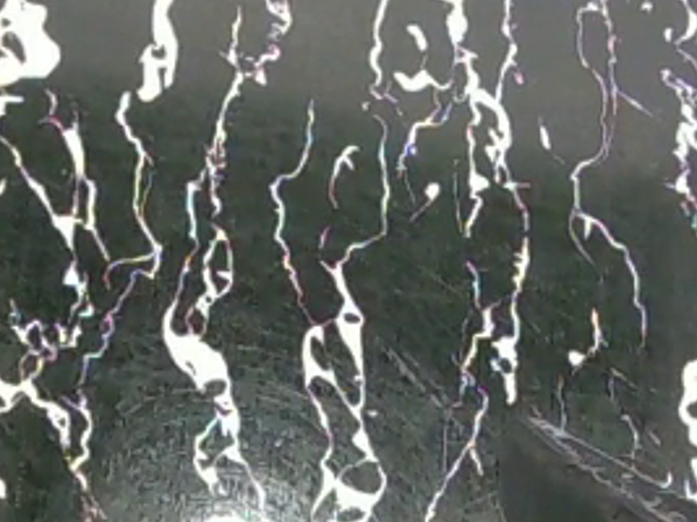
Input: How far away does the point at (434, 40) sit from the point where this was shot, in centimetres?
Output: 44.6 centimetres
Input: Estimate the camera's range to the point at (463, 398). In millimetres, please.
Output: 410 millimetres
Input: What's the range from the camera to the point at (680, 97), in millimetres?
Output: 480 millimetres
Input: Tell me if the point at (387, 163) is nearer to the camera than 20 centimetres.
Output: No
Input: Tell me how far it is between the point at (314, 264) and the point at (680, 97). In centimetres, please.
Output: 19.3 centimetres
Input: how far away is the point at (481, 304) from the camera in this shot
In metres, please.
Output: 0.423 metres
